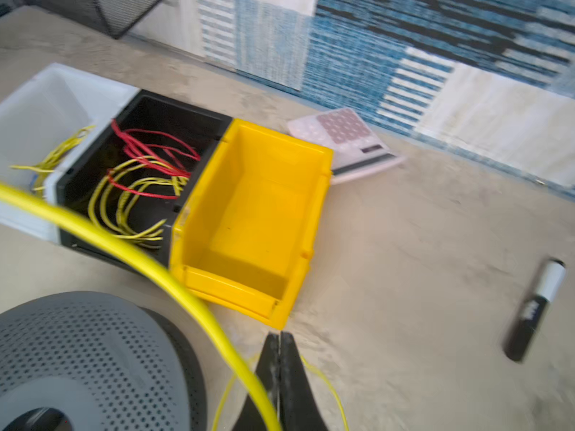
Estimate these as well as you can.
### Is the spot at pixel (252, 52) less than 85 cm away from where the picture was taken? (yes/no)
Yes

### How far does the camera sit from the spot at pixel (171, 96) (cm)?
39.7

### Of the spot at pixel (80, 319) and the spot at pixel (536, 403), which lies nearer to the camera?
spot at pixel (80, 319)

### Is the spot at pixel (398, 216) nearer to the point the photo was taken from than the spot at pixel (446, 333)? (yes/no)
No

